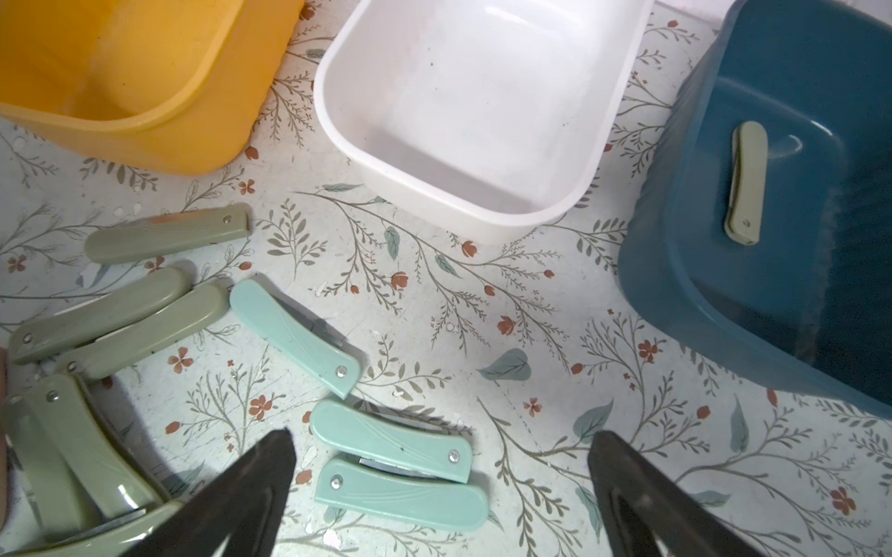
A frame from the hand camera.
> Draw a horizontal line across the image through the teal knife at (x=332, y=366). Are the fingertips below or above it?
below
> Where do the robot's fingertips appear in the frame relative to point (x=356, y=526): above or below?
above
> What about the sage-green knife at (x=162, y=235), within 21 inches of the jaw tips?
yes
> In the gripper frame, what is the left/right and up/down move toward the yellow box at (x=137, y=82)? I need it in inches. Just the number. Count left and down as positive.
(+9.4, -4.1)
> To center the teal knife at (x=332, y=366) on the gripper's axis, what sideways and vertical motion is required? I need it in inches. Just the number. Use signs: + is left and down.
(+2.7, +1.8)
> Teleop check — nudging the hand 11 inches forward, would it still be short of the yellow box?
no
